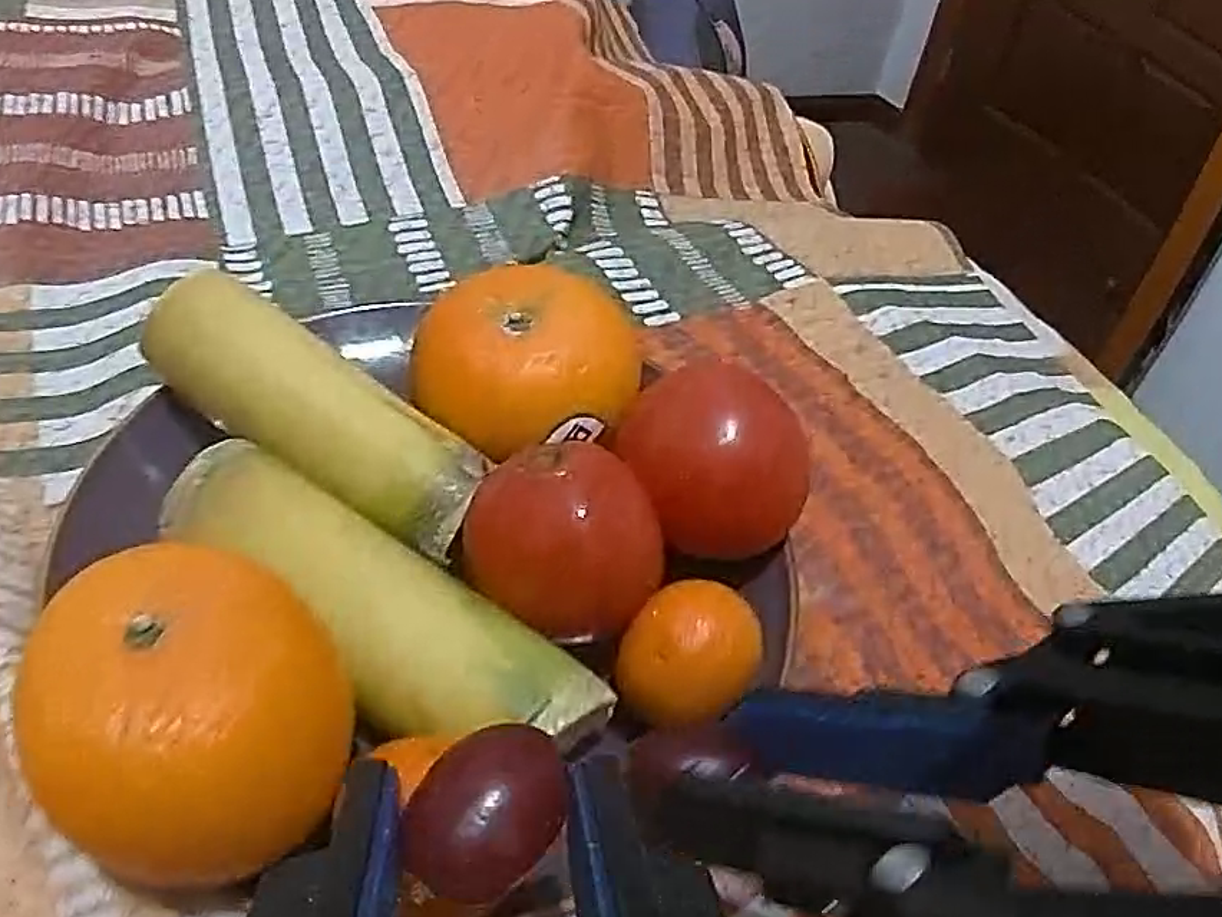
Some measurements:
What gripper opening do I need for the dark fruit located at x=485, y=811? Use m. About 0.020 metres, judging by the image.
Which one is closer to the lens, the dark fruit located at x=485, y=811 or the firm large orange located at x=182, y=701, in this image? That would be the dark fruit.
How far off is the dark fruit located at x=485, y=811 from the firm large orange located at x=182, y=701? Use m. Somewhere around 0.057 metres.
